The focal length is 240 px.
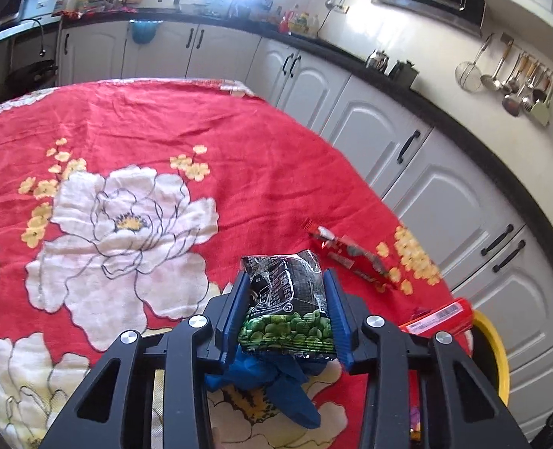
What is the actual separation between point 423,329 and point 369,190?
0.697 feet

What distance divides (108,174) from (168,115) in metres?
0.155

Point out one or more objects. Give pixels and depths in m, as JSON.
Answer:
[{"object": "red flowered tablecloth", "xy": [139, 132], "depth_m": 0.238}, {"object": "crumpled blue glove", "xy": [280, 384], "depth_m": 0.104}]

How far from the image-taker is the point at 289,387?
4.06 inches

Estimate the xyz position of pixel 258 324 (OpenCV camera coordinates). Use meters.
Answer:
(-0.008, 0.042, 0.093)

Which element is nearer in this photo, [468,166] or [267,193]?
[267,193]

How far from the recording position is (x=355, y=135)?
31.28 inches

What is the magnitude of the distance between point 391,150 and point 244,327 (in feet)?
2.499

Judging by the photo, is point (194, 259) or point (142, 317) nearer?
point (142, 317)

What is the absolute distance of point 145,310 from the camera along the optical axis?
12.4cm

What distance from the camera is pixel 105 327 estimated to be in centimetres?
10.4

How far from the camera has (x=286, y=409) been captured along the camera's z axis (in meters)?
0.102

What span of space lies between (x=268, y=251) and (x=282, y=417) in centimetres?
13.0

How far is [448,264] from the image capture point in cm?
56.5

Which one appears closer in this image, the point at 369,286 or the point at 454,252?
the point at 369,286

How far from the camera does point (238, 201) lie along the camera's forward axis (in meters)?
0.221

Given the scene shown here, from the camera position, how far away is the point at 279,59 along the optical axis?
106.9 centimetres

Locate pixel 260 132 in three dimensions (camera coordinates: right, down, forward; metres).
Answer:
(-0.024, -0.136, 0.328)
